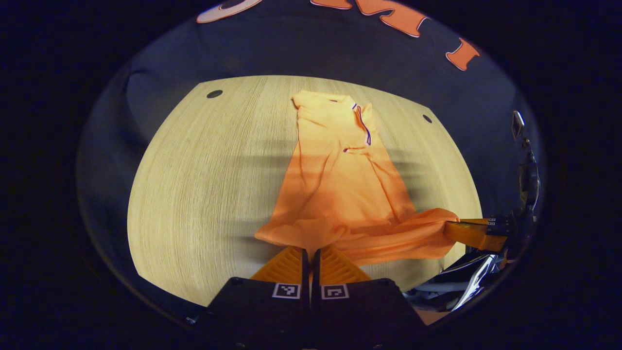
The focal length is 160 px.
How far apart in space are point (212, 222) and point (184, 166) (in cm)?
15.7

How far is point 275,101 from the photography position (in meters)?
0.38

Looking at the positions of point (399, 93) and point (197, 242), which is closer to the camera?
point (197, 242)

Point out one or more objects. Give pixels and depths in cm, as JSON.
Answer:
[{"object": "shirt", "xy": [339, 194], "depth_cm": 25.5}]

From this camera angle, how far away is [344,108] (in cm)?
39.8

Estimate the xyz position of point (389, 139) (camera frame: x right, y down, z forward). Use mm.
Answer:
(204, -118, 357)

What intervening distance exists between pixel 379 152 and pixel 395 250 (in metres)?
0.24

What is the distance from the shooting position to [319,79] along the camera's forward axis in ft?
1.60

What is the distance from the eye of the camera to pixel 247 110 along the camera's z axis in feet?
1.15

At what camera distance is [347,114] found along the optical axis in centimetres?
38.0

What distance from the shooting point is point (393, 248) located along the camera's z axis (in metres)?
0.18

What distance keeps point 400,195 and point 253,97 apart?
48.0 cm

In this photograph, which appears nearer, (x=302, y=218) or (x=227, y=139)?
(x=302, y=218)

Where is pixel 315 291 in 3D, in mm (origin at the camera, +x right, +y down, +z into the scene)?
(2, 75, 69)

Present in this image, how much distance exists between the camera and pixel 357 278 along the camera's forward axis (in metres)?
0.08

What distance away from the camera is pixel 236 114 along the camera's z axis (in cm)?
33.7

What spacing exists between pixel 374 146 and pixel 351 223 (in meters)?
0.21

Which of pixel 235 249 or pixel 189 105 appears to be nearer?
pixel 235 249
